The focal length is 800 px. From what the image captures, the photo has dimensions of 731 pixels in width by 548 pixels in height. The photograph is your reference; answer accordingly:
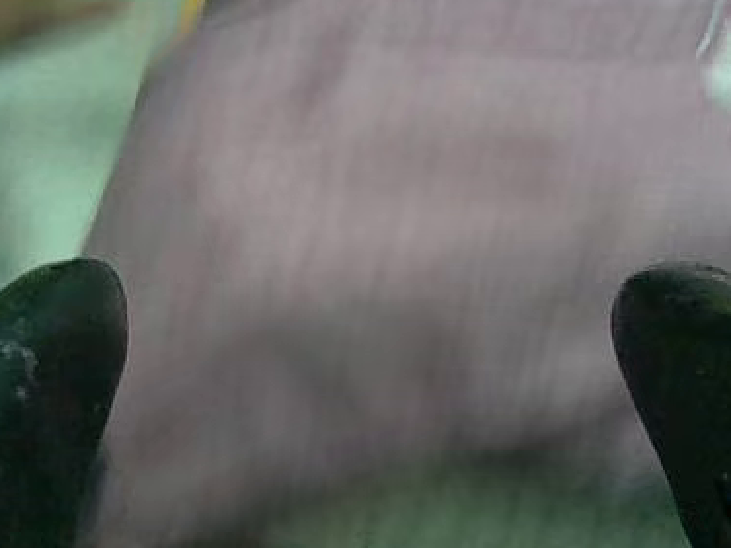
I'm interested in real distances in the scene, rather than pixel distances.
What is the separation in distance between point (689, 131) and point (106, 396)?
23.5 cm

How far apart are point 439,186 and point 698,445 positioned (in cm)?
16.3

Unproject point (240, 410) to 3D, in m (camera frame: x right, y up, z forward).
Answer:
(-0.034, -0.036, 0.212)

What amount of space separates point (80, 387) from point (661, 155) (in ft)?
0.740

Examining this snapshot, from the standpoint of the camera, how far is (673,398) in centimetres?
9.0

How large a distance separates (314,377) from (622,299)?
4.57 inches

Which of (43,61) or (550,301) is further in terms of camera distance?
(43,61)

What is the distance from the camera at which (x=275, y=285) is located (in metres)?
0.212

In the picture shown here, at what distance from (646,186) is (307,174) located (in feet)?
0.331

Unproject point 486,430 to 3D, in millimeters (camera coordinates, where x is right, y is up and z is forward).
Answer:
(31, -40, 207)

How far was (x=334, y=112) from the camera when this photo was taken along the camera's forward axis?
26.7 cm

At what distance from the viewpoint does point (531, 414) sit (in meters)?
0.205

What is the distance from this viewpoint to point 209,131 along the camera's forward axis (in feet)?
0.872

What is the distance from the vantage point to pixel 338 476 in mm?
215

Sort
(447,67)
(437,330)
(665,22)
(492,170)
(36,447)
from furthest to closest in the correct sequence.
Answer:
(665,22) > (447,67) > (492,170) > (437,330) > (36,447)

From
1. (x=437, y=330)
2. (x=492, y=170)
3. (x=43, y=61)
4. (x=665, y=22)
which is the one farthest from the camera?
(x=43, y=61)

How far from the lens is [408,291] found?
0.676 feet

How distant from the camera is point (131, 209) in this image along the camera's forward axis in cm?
25.6

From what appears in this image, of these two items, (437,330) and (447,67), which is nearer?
(437,330)

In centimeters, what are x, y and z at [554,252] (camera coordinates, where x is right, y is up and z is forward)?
(4.9, 0.6, 20.9)

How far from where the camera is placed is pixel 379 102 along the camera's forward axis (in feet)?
0.893

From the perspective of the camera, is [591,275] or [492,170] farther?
[492,170]

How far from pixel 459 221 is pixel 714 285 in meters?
0.138
